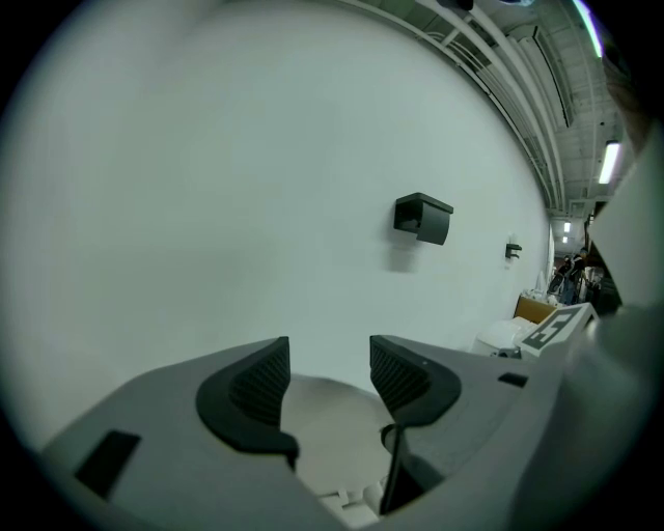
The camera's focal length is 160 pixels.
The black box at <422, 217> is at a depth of 38.8 centimetres.
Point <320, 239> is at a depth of 42.6 centimetres.
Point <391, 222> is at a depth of 47.4 centimetres.
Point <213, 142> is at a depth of 30.9 centimetres.
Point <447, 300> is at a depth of 60.4 centimetres.
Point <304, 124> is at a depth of 36.3 centimetres.
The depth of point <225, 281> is 37.7 centimetres.
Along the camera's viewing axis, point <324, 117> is 37.1 centimetres out.
